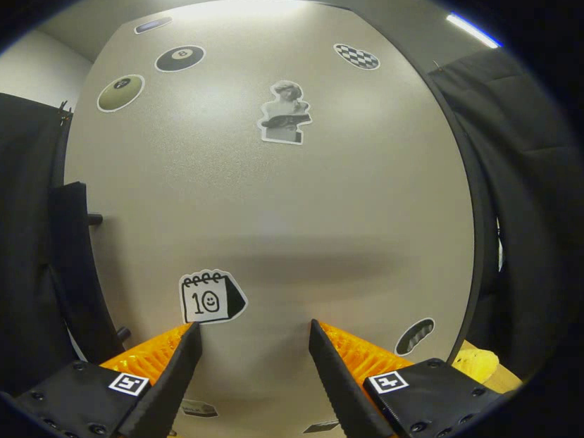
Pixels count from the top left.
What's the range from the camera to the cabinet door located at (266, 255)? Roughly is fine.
131 mm.

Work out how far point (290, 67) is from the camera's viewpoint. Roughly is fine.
152 mm.

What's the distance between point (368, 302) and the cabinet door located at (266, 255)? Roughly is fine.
83 mm.

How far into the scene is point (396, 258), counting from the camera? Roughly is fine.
152 mm.

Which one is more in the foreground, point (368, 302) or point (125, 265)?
Point (125, 265).

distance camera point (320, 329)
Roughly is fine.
119 mm.

